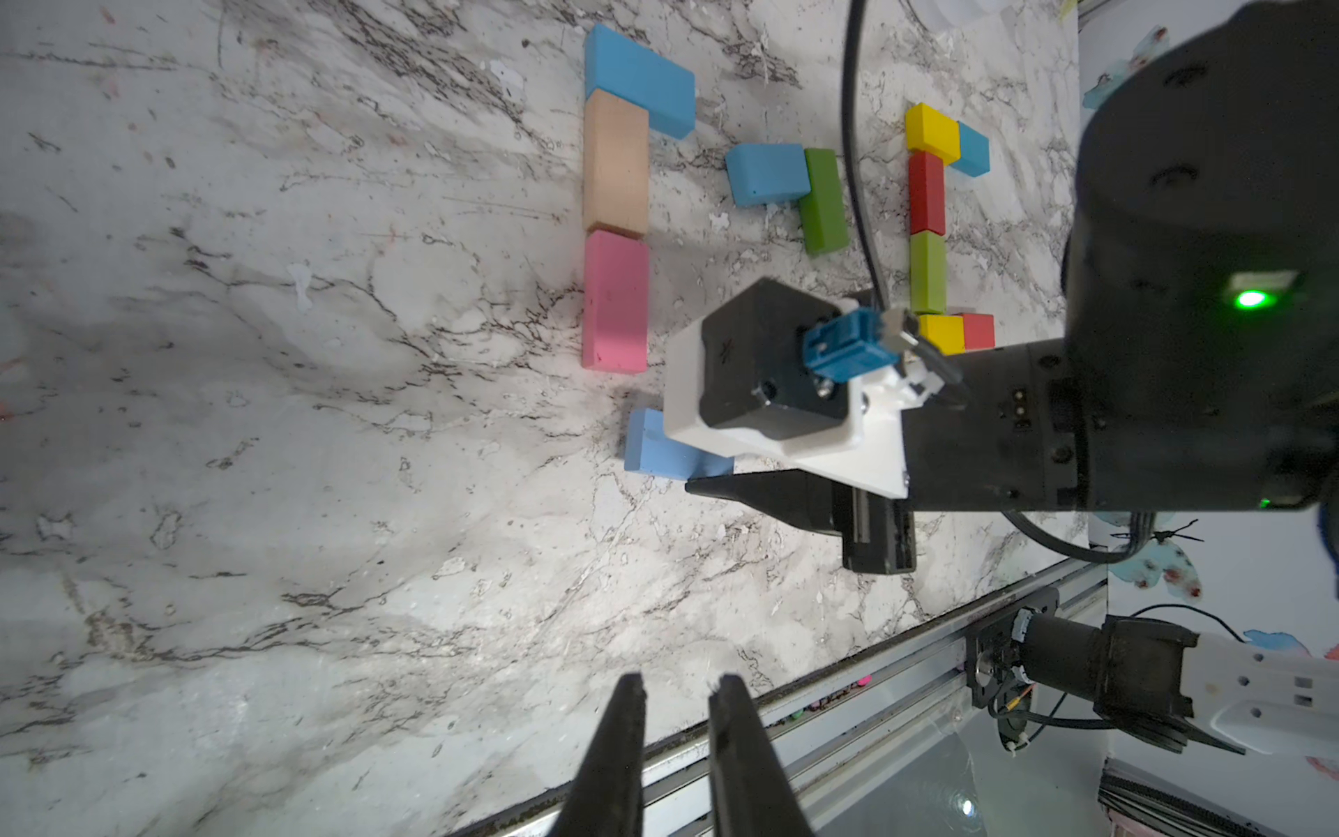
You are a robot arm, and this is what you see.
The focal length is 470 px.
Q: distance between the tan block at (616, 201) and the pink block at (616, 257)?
2.6 cm.
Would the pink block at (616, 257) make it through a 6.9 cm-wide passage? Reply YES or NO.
YES.
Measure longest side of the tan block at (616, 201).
6.2 cm.
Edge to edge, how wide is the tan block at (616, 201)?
3.2 cm.
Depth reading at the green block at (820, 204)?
30.6 cm.
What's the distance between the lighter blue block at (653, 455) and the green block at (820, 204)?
20.0 cm.
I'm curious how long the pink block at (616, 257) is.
6.1 cm.
